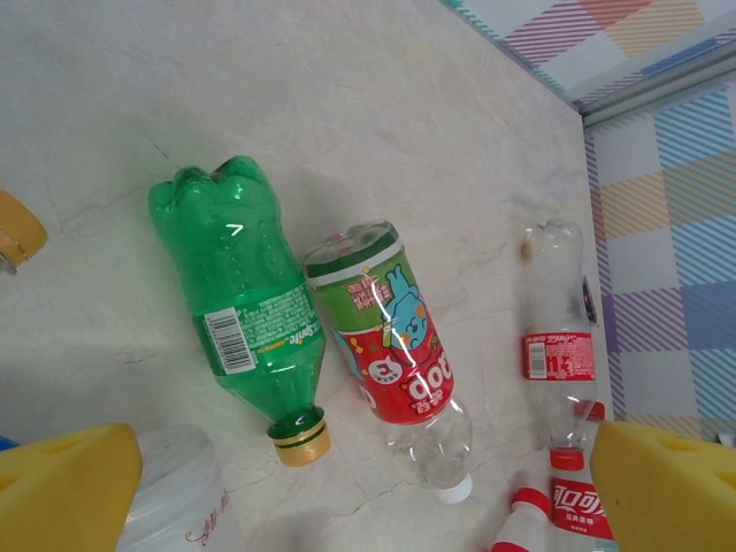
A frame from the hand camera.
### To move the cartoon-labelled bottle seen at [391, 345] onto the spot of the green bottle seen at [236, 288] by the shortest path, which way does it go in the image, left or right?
Left

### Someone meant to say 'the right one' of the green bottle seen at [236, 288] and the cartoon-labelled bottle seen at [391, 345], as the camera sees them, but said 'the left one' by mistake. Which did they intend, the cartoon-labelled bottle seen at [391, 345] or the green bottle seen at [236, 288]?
The cartoon-labelled bottle

